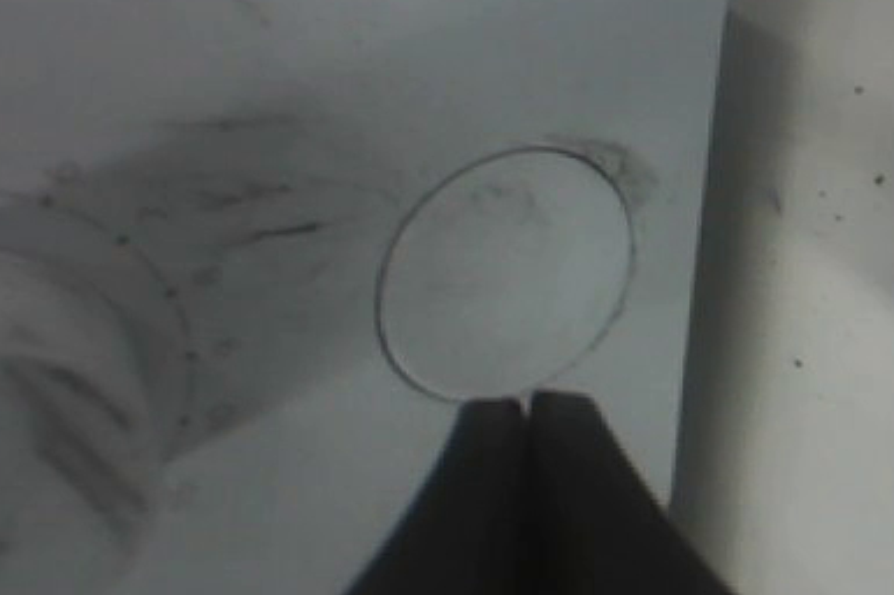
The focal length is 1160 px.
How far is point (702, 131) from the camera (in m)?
0.146
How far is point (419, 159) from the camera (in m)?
0.130
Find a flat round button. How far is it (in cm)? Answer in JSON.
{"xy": [502, 268], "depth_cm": 14.1}
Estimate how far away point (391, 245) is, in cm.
13.3
